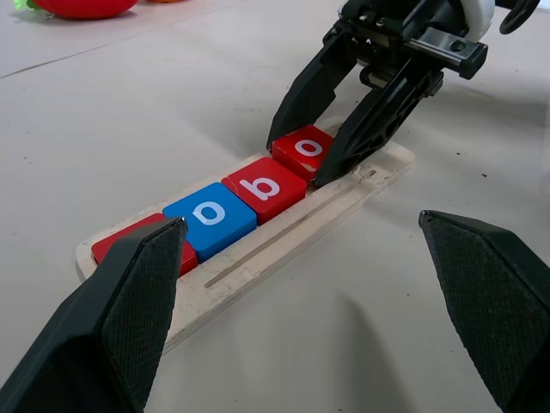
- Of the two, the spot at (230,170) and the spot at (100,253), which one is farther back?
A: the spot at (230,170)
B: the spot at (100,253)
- A
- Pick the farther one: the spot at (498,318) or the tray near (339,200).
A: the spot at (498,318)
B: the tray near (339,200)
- B
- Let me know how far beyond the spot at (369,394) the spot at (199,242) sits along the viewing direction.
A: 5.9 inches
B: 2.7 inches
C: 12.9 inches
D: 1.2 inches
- D
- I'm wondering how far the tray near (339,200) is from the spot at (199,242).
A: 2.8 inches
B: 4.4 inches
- A
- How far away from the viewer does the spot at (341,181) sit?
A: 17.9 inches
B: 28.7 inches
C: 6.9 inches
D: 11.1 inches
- C
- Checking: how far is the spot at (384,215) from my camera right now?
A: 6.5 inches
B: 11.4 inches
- A
